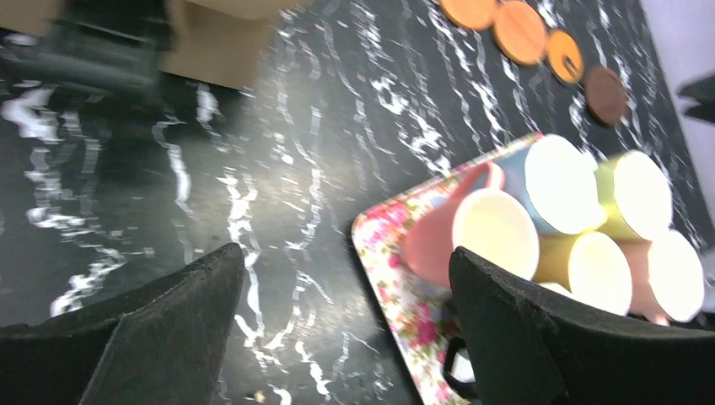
Query: Is the camera more than 0.2 meters away from the surface at column 680, row 256? True or false?
Result: True.
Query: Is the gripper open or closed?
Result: The gripper is open.
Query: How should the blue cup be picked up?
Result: Gently, without knocking its neighbours
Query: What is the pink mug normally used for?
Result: Drinking hot beverages
Query: Give me the range from the camera to the rectangular floral tray @ column 393, row 287. (in meters)
Result: The rectangular floral tray @ column 393, row 287 sits about 0.360 meters away.
